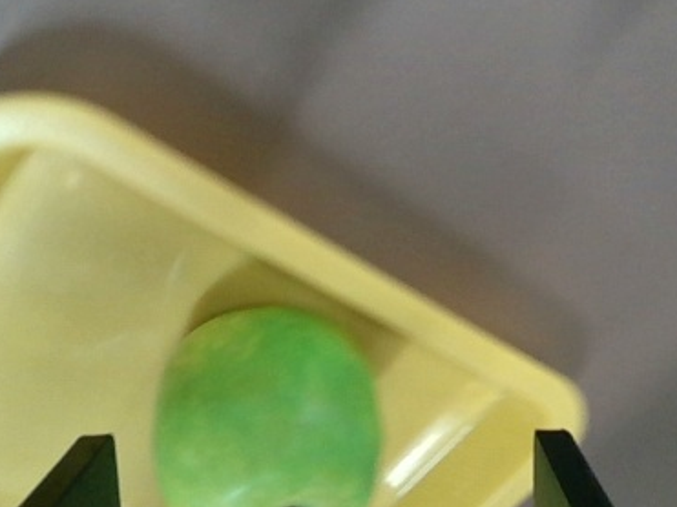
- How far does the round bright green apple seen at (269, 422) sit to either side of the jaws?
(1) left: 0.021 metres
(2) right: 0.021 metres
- (1) left: 0.021 metres
